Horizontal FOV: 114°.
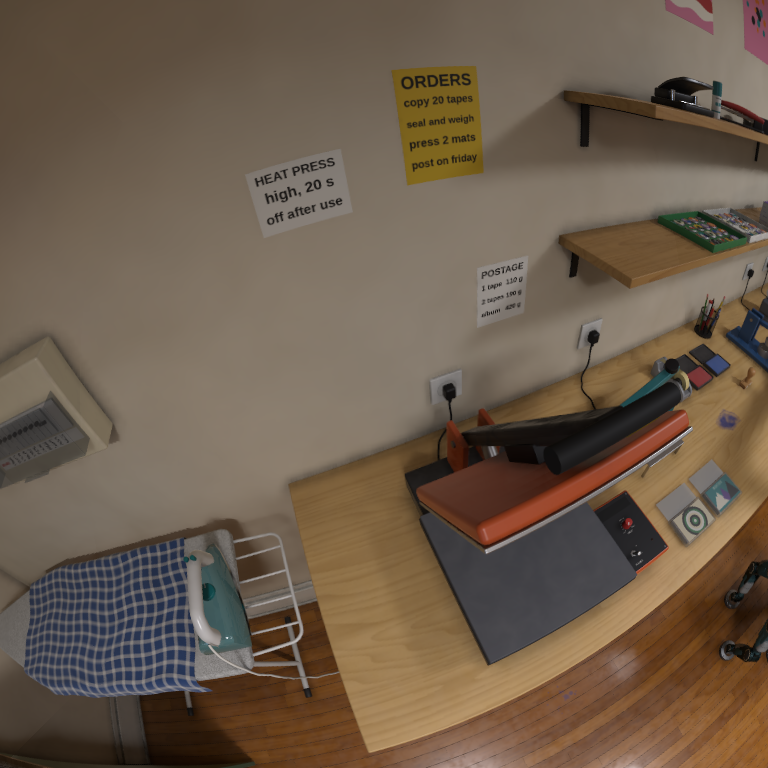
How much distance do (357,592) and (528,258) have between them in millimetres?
801

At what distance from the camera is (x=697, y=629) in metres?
1.058

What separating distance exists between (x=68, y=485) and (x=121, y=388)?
37.9 centimetres

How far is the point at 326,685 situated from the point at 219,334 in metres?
1.443

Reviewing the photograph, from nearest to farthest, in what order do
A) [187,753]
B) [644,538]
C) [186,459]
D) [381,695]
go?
[381,695], [644,538], [186,459], [187,753]

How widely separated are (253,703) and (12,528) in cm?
116.5

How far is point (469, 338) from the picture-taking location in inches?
33.74

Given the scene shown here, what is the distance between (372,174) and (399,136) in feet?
0.255

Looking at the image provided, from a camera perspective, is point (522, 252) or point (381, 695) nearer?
point (381, 695)

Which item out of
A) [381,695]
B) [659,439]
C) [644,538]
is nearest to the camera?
[659,439]

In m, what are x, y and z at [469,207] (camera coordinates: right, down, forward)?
(0.157, -0.324, 0.649)

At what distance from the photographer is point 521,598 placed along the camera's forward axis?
58.9 centimetres

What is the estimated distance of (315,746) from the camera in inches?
40.60

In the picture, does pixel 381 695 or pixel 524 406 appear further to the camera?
pixel 524 406

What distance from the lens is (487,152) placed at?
23.05 inches

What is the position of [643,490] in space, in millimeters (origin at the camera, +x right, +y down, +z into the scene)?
(639, 262, 780)

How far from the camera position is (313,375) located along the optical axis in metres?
0.777

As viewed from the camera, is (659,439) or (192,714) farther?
(192,714)

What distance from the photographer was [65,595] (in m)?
0.729

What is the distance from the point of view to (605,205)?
73.3 centimetres

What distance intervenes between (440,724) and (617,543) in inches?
19.19

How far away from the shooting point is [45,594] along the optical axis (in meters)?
0.724

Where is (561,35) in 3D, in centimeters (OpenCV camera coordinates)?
(32.7, -64.1, 45.1)
